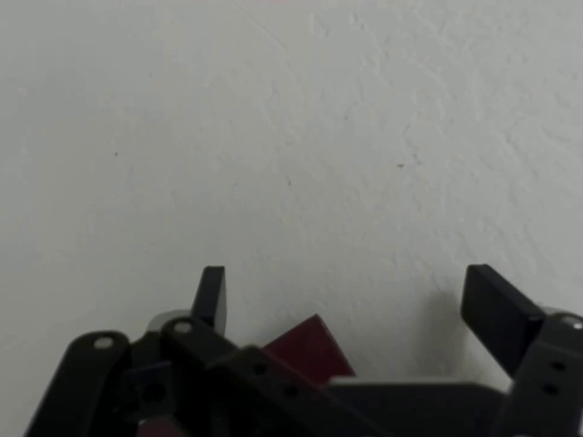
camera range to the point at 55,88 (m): 0.249
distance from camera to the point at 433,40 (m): 0.208
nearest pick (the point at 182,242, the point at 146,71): point at 182,242
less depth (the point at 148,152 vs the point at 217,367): point at 217,367
